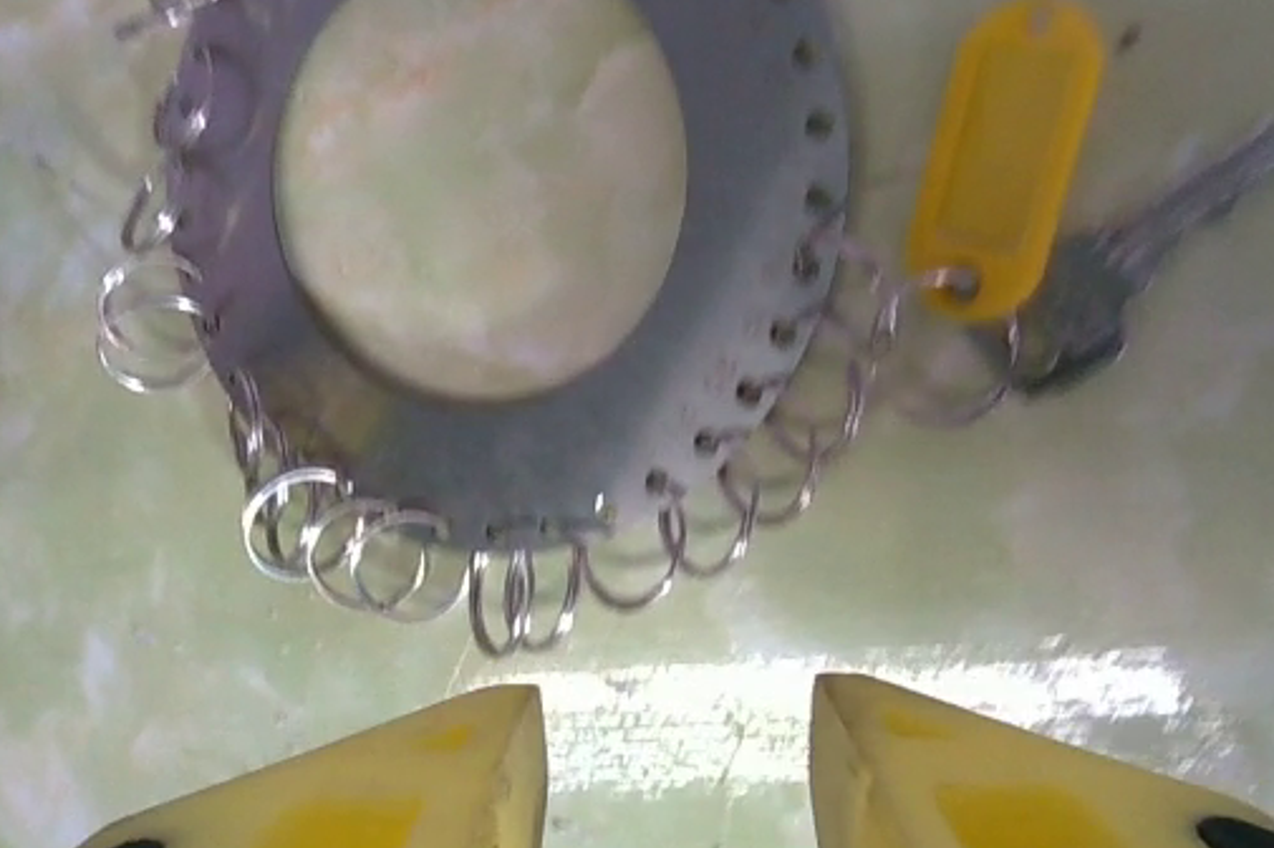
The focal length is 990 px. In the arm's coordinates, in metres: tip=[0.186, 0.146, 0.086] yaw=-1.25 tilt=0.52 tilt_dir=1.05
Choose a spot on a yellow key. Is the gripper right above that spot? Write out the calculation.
Yellow key: pixel (1007, 152)
Where the gripper would land: (839, 531)
Error right in the picture: about 0.027 m
Error up in the picture: about 0.060 m
Picture right, in the arm's axes = (cos(yaw), sin(yaw)) = (cos(-1.25), sin(-1.25)) = (0.315, -0.949)
Picture up, in the arm's axes = (-sin(yaw), cos(yaw)) = (0.949, 0.315)
Move = error right * picture right + error up * picture up = 0.027 * (0.315, -0.949) + 0.060 * (0.949, 0.315) = (0.065, -0.007) m
New position = tip + move = (0.186, 0.146) + (0.065, -0.007) = (0.251, 0.139) m
Length of the move = sqrt(0.065^2 + (-0.007)^2) = 0.065 m
Lined up (within 0.02 m)? 0.065 >= 0.02, so no
